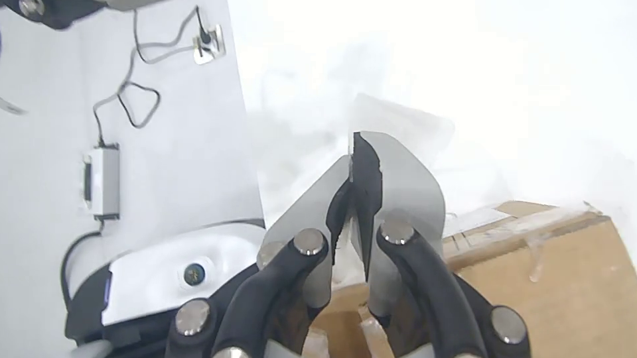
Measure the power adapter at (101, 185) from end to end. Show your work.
Actual size ≈ 27.6 cm
Endpoints: (101, 222), (102, 145)
Size in pixels = √((102 - 101)² + (222 - 145)²) = 77 px
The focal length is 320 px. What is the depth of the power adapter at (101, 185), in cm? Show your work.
Depth = focal length · actual size / size in pixels = 320 · 27.6 / 77 = 114.7 cm
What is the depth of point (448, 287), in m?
0.073
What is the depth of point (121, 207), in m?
1.158
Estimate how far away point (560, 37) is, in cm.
28.0
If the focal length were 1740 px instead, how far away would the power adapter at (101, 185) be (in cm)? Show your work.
Depth = focal length · actual size / size in pixels = 1740 · 27.6 / 77 = 623.7 cm
